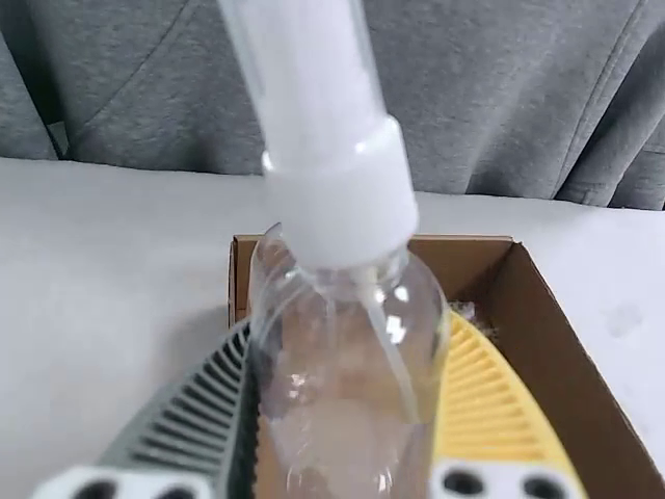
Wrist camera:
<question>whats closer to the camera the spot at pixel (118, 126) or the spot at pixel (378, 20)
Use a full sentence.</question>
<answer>Of the spot at pixel (118, 126) and the spot at pixel (378, 20), the camera is closer to the spot at pixel (378, 20).</answer>
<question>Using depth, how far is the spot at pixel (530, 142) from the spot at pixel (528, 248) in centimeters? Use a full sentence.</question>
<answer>The spot at pixel (530, 142) and the spot at pixel (528, 248) are 8.1 centimetres apart.</answer>
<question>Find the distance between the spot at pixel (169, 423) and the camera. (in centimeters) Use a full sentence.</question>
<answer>In camera coordinates, the spot at pixel (169, 423) has a depth of 8.5 centimetres.</answer>
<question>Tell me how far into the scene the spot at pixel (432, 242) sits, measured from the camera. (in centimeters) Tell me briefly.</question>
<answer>The depth of the spot at pixel (432, 242) is 27.1 centimetres.</answer>
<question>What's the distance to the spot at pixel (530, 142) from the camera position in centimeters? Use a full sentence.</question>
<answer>The spot at pixel (530, 142) appears at a camera distance of 35.8 centimetres.</answer>
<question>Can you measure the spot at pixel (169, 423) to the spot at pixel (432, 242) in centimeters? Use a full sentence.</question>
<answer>The actual distance between the spot at pixel (169, 423) and the spot at pixel (432, 242) is close to 20.8 centimetres.</answer>
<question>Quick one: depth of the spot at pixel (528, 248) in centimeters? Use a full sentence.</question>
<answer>In camera coordinates, the spot at pixel (528, 248) has a depth of 36.4 centimetres.</answer>
